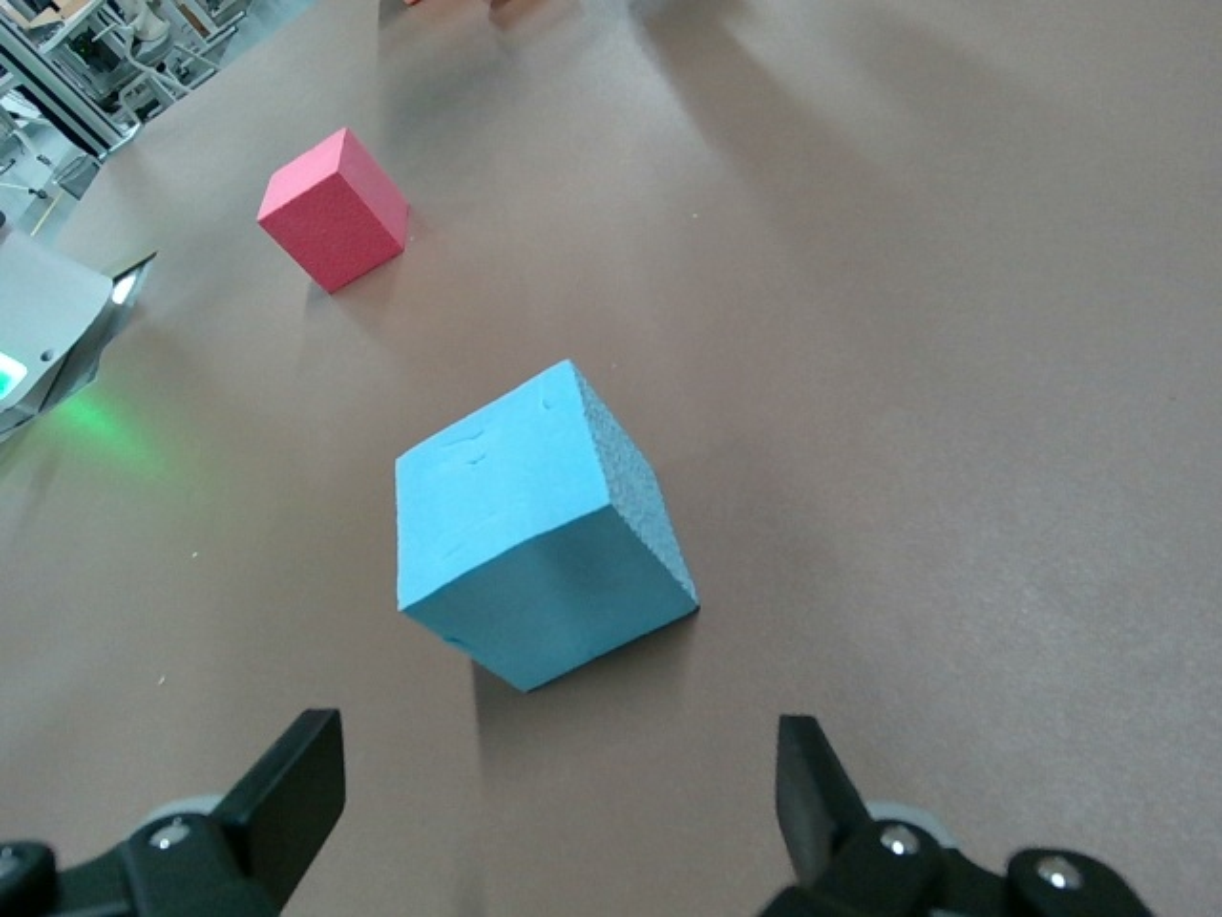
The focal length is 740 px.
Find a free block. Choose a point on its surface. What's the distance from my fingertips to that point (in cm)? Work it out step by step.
Where the fingertips would meet: at (567, 730), depth ≈ 16.4 cm
Free block: at (539, 526), depth ≈ 18.4 cm
Ahead = object depth − fingertip depth = 18.4 − 16.4 = 2.0 cm
Right of the fingertips ≈ -0.8 cm
Down from the fingertips ≈ -4.4 cm
Straight-line distance = √(ahead² + right² + down²) = √(2.0² + (-0.8)² + (-4.4)²) = 4.9 cm
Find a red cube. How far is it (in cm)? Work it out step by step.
Pixel: (337, 211)
Edge pixels: (292, 160), (377, 266)
Size in the image = √((377 − 292)² + (266 − 160)²) = 136 px
Actual size ≈ 8.1 cm
Depth = focal length × actual size ÷ size in the image = 740 × 8.1 ÷ 136 = 44.1 cm
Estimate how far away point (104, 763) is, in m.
0.30
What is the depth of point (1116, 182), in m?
0.24
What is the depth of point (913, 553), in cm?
20.1
